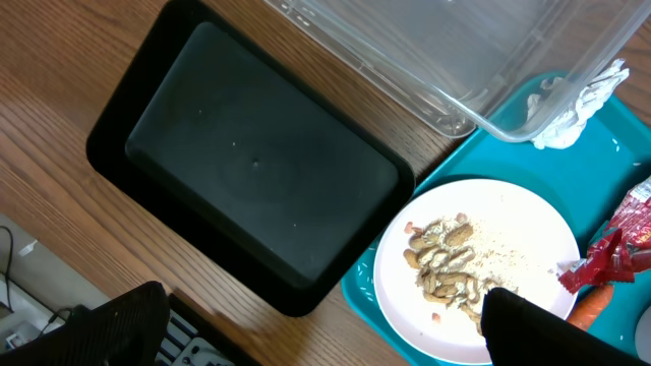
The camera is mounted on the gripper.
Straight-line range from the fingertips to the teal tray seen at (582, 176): 31.9 centimeters.
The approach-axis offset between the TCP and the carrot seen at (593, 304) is 15.5 centimeters.
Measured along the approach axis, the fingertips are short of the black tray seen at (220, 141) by 24.8 centimeters.
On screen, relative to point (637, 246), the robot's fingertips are lower.
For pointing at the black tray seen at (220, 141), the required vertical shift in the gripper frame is down.
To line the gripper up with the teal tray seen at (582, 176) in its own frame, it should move 23.7 centimeters right and 5.5 centimeters down.
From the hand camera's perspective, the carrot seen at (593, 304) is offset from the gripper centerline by 16.4 centimeters down.
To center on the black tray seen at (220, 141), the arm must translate left.
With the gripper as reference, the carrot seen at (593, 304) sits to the right.
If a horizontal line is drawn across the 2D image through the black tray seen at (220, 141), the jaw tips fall below it.
